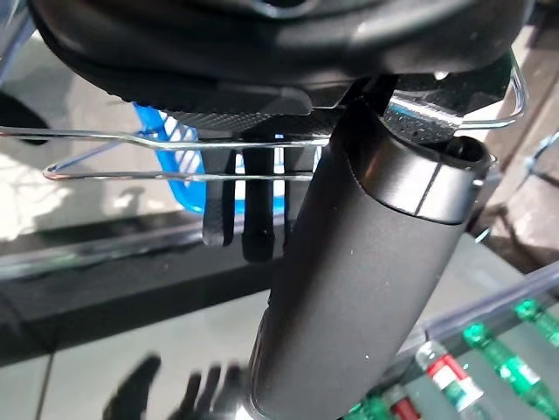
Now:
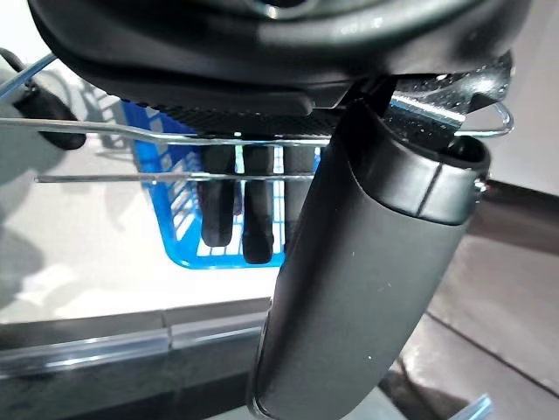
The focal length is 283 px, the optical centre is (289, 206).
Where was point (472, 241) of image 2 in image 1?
out of view
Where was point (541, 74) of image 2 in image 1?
out of view
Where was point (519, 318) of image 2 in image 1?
out of view
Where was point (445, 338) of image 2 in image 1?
out of view
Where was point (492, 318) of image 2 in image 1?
out of view
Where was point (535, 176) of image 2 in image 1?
out of view
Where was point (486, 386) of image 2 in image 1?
out of view
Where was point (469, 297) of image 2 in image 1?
out of view
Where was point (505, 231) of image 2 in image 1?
out of view
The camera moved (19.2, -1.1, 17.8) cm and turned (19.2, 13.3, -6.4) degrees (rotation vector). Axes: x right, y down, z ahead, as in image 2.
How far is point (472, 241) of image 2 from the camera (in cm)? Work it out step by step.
Match in image 1: out of view, so can't triangulate
Depth by eye ≈ 112.5 cm
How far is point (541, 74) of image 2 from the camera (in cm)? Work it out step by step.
Match in image 1: out of view, so can't triangulate
Depth by eye ≈ 76.5 cm
